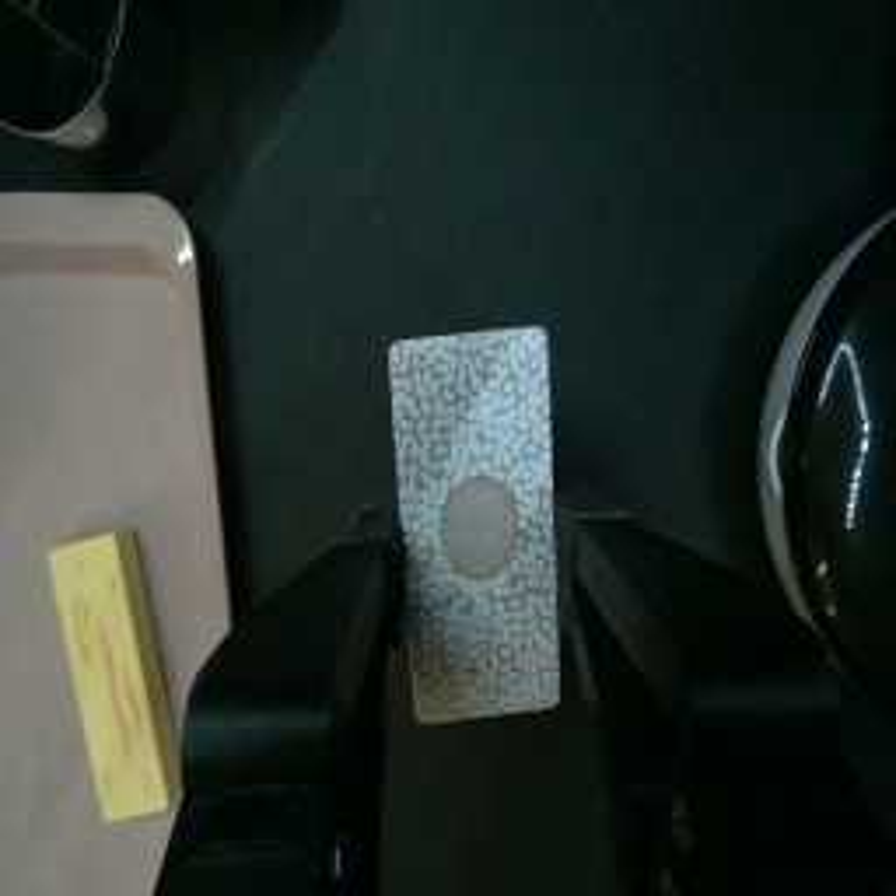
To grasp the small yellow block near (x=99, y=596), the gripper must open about 1 in.
